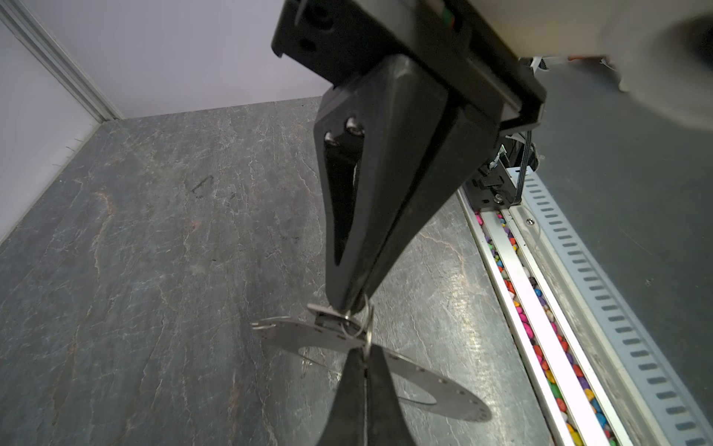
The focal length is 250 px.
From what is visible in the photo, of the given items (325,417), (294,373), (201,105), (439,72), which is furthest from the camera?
(201,105)

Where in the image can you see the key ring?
[369, 324]

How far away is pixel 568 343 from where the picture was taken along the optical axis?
26.7 centimetres

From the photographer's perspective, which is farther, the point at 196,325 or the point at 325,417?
the point at 196,325

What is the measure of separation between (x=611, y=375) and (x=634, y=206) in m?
0.238

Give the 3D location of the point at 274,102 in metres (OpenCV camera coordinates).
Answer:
(-0.195, -0.250, 0.571)

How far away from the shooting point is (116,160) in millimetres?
489

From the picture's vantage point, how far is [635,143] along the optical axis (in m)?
0.420

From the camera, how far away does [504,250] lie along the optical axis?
1.090 feet

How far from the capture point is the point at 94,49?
0.515 m

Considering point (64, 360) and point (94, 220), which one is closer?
point (64, 360)

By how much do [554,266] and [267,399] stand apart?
0.362 metres

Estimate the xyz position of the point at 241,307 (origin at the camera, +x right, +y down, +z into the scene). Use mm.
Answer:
(-145, 101, 308)

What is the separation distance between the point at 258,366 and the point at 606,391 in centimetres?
35.0

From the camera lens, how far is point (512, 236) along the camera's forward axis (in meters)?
0.345

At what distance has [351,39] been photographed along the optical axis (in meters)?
0.069

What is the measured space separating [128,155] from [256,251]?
14.97 inches

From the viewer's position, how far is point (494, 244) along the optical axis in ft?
1.108
